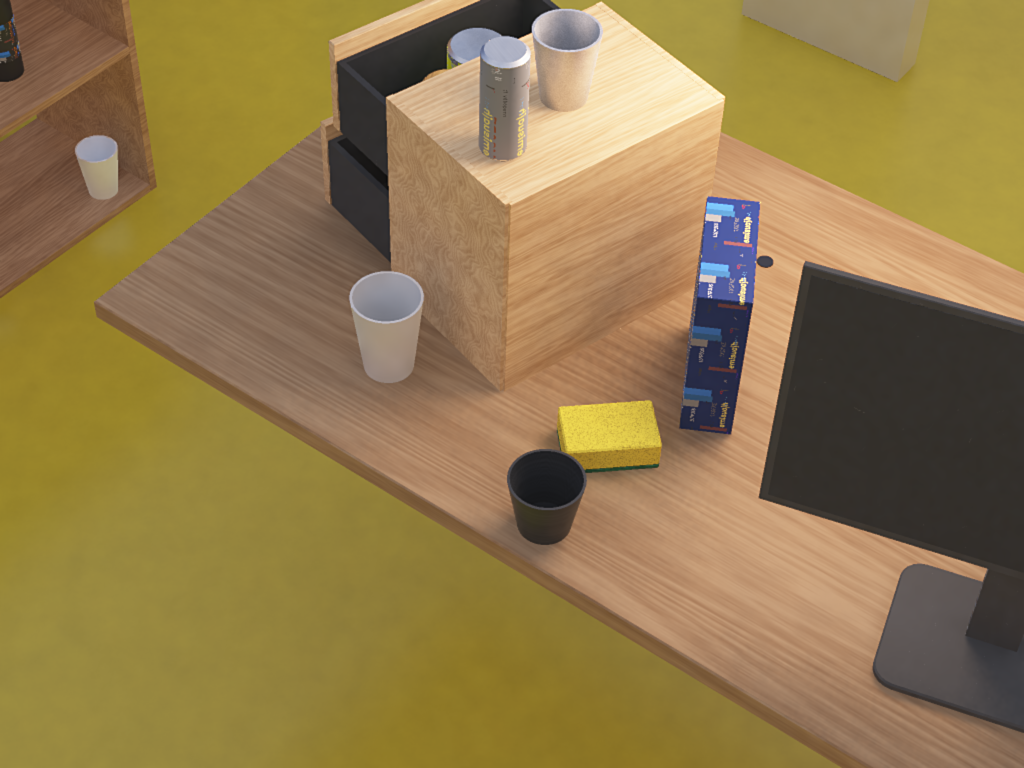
Taking depth into account, the cup located at (x=565, y=57) and the box located at (x=720, y=314) are 0.33 meters apart.
Along the camera's viewing axis, the point at (x=651, y=58) is 2.18 meters out.
The box located at (x=720, y=314) appears at a camera distance of 2.04 meters.
In the real scene, the point at (x=400, y=162) and the sponge located at (x=610, y=436) are separated by 0.40 meters, point to point.
From the point at (x=651, y=58) to the point at (x=811, y=574) it is 0.62 meters.
